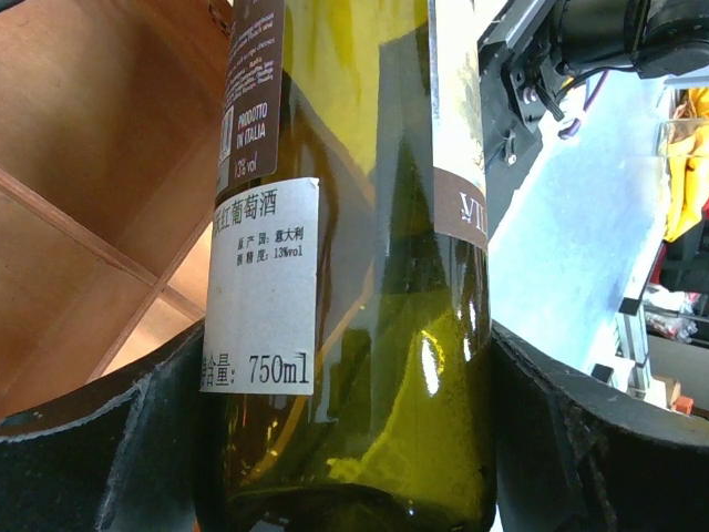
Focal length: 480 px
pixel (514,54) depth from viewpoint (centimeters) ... 37.9
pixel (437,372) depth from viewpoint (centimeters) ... 9.5
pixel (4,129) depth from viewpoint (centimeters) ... 15.8
